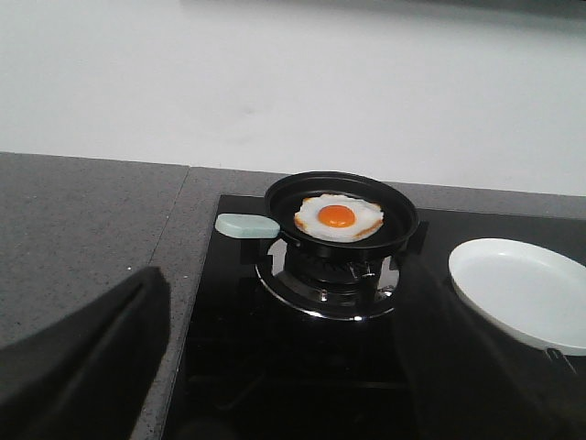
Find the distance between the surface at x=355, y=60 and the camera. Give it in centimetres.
~67.9cm
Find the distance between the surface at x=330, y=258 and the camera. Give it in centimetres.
~42.6cm
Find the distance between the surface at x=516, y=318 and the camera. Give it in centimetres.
~47.2cm
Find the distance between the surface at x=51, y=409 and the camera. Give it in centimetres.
~6.5cm
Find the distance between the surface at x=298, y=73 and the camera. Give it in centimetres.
~68.6cm
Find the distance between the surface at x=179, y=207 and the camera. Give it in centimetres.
~62.8cm
